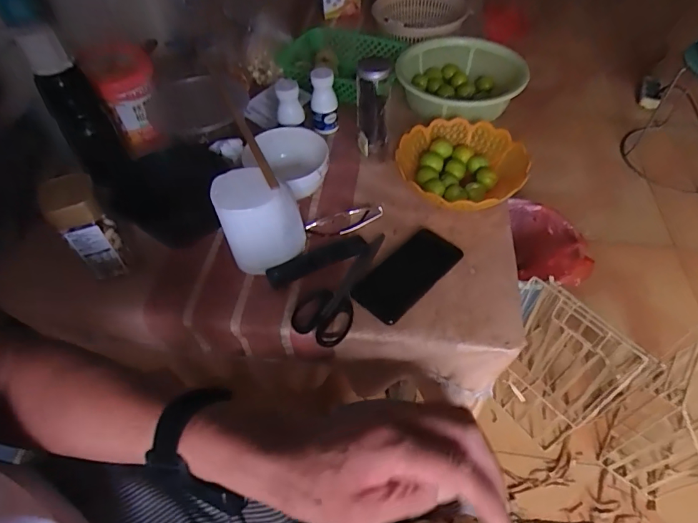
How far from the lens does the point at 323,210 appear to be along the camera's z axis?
692 millimetres

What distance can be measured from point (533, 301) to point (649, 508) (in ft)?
1.383

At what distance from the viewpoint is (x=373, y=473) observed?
258 mm

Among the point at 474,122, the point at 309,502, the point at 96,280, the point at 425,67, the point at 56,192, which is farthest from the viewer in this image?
the point at 425,67

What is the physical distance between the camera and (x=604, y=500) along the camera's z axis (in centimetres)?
81.7

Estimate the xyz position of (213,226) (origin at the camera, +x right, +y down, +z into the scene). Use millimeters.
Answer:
(-202, -52, 655)

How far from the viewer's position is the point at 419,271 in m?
0.620

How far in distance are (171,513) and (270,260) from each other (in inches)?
12.61

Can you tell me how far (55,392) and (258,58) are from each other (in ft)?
2.500

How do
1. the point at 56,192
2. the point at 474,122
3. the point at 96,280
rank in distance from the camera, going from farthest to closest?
1. the point at 474,122
2. the point at 96,280
3. the point at 56,192

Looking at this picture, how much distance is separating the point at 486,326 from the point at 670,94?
1277mm

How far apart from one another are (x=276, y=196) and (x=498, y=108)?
46.8cm

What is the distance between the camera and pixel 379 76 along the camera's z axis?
659 mm

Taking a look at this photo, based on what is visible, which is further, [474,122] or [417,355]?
[474,122]

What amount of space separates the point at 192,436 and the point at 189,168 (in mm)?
476

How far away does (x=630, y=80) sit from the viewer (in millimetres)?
1608

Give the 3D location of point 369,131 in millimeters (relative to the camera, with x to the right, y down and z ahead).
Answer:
(36, -224, 759)

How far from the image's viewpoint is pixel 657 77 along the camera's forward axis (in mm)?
1618

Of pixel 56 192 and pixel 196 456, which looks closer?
pixel 196 456

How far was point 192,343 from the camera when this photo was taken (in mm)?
632

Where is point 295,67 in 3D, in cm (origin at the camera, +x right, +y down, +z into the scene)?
(-10.9, -39.8, 90.3)

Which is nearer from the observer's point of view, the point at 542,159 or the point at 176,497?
the point at 176,497

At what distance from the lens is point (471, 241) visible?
0.652 meters
